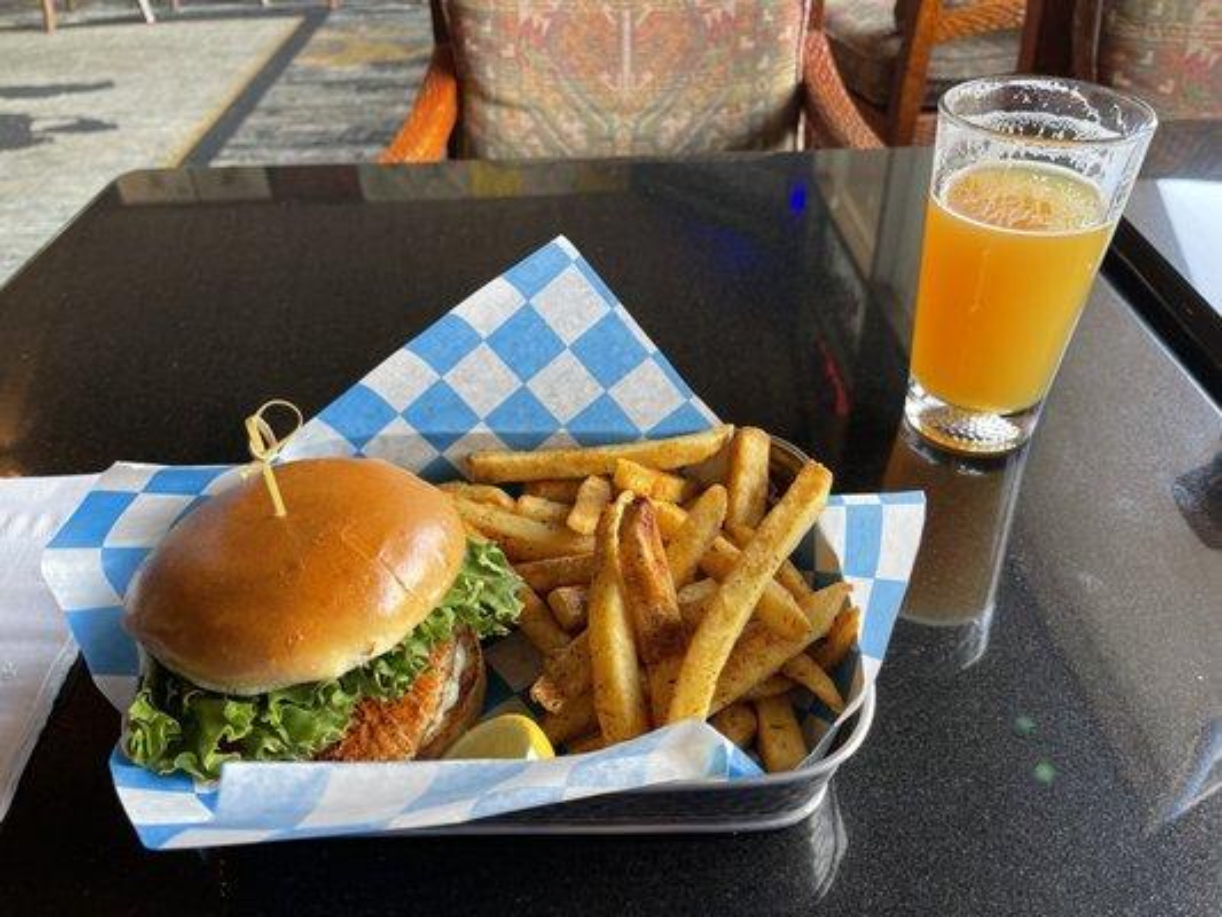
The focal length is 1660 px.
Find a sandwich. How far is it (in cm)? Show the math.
Pixel: (312, 624)
Opposite edges: (143, 675), (505, 565)
Span in the image = √((505 - 143)² + (675 - 565)²) = 378 px
True span ≈ 12.0 cm
Depth = focal length × true span / span in the image = 1660 × 12.0 / 378 = 52.7 cm
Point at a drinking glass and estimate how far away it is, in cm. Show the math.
Pixel: (1014, 251)
Opposite edges: (954, 448), (1064, 81)
Span in the image = √((1064 - 954)² + (448 - 81)²) = 383 px
True span ≈ 14.5 cm
Depth = focal length × true span / span in the image = 1660 × 14.5 / 383 = 62.8 cm
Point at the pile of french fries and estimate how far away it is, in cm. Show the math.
Pixel: (663, 588)
Opposite edges: (471, 468), (842, 702)
Span in the image = √((842 - 471)² + (702 - 468)²) = 439 px
True span ≈ 14.3 cm
Depth = focal length × true span / span in the image = 1660 × 14.3 / 439 = 54.1 cm
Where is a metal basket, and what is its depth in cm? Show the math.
Pixel: (700, 794)
Opposite edges: (411, 831), (870, 688)
Span in the image = √((870 - 411)² + (831 - 688)²) = 481 px
True span ≈ 14.2 cm
Depth = focal length × true span / span in the image = 1660 × 14.2 / 481 = 49.0 cm
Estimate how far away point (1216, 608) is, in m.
0.576
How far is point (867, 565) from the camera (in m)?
0.554
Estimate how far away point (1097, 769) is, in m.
0.523
